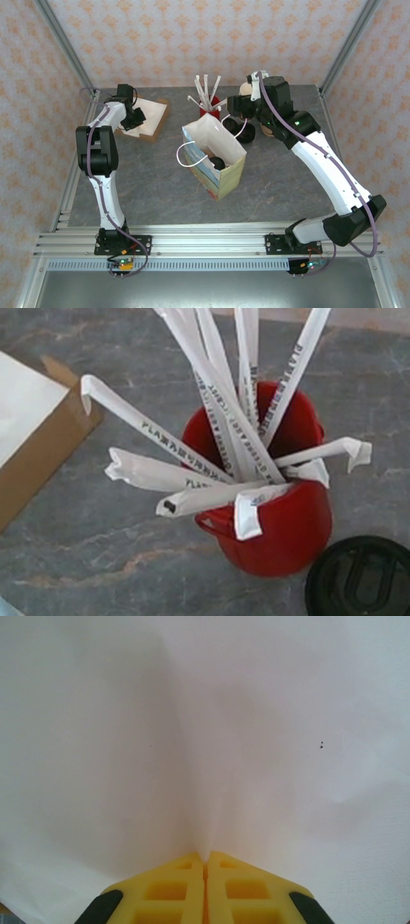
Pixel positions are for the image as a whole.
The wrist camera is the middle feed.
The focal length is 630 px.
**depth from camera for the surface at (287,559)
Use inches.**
About 17.7 in

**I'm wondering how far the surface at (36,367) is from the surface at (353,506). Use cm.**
About 36.0 cm

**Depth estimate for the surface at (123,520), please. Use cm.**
About 52.9 cm

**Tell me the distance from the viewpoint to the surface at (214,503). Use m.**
About 0.335 m

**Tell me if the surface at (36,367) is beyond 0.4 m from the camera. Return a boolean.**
True

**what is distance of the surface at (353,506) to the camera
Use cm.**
About 49.0 cm

